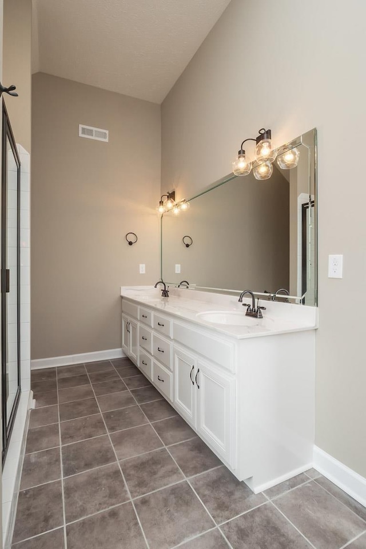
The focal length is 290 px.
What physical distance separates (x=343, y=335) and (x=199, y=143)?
7.05ft

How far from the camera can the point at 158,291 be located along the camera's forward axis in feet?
11.8

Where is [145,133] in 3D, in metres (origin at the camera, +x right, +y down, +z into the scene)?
(-0.47, -1.77, 3.61)

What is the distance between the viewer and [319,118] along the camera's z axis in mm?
1542

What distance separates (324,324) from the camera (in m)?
1.53

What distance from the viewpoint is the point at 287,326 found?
1.53 metres

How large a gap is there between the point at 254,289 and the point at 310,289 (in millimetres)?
488

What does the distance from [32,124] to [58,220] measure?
40.3 inches

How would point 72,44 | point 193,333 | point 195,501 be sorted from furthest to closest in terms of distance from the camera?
point 72,44 > point 193,333 > point 195,501

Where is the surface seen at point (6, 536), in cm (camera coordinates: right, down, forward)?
(-66, 97, 106)

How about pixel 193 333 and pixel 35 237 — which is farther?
pixel 35 237

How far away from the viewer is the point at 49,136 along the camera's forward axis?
310cm

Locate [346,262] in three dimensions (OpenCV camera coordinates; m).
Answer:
(0.80, -0.06, 1.41)

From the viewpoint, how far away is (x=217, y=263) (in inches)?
98.8

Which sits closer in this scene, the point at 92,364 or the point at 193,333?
the point at 193,333

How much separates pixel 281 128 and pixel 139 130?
7.48ft

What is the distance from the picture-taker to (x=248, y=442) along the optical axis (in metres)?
1.36

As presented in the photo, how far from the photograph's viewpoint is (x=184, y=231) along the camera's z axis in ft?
10.2

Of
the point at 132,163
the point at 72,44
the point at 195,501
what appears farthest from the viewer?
the point at 132,163

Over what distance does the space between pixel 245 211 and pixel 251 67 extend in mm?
1012

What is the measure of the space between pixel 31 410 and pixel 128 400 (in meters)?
0.73

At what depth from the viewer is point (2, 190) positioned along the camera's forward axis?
1384 millimetres

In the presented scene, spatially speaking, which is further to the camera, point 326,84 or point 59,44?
point 59,44
